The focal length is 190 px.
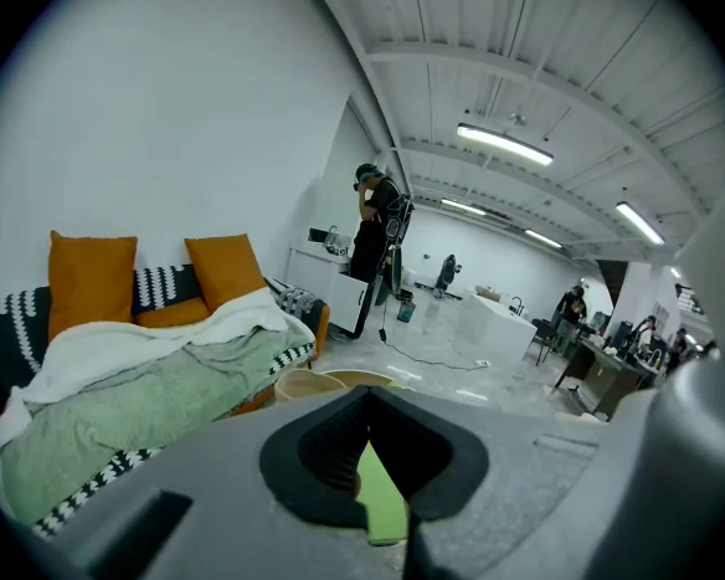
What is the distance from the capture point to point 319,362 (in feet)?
4.603

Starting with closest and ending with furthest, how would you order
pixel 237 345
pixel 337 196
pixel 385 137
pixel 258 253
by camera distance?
pixel 237 345 < pixel 258 253 < pixel 337 196 < pixel 385 137

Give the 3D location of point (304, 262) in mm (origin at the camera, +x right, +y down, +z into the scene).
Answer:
(-485, -232, 1543)

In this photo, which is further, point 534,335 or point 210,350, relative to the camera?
point 534,335

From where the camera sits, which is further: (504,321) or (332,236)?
(504,321)

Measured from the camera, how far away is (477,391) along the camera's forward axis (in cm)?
144.8

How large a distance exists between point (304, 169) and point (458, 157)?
2.588m

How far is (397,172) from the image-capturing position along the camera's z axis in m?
3.716

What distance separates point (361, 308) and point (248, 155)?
1.341 meters

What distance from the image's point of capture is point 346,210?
2617 mm

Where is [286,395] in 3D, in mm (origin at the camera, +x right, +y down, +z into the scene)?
(-206, 282, 444)

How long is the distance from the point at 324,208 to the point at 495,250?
484.7 centimetres

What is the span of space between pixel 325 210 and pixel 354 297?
48.20 inches

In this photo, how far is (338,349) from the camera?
5.356ft

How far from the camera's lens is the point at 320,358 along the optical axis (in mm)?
1450

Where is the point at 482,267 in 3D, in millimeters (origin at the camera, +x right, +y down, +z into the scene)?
(3357, -647, 4741)

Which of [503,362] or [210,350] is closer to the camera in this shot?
[210,350]

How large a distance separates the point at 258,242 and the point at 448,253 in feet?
16.439

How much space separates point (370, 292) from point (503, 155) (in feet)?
9.649

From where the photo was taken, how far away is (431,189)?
4142mm

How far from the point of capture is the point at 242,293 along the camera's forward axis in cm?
91.6

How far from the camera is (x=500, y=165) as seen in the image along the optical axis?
226.2 centimetres

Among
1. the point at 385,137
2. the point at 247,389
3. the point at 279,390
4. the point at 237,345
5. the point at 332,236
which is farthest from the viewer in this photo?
the point at 385,137
